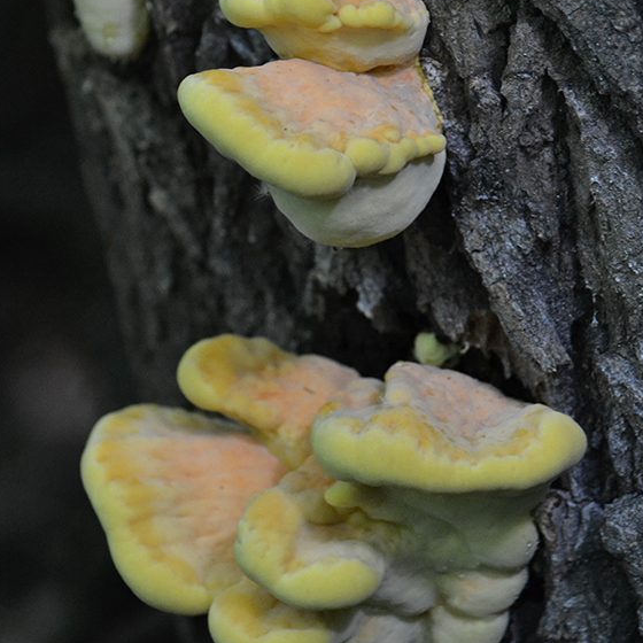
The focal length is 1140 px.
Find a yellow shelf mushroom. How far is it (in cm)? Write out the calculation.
Location: (327, 508)
Opposite edges: (86, 487), (531, 521)
Apparent size = √((531 − 86)² + (521 − 487)²) = 446 px
True size ≈ 16.8 cm
Depth = focal length × true size ÷ apparent size = 1140 × 16.8 ÷ 446 = 42.9 cm
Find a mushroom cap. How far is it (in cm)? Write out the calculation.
Location: (447, 436)
Opposite edges: (311, 432), (585, 443)
Apparent size = √((585 − 311)² + (443 − 432)²) = 274 px
True size ≈ 9.2 cm
Depth = focal length × true size ÷ apparent size = 1140 × 9.2 ÷ 274 = 38.3 cm
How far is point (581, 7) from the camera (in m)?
0.40
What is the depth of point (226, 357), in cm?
48.6
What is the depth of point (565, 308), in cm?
44.3
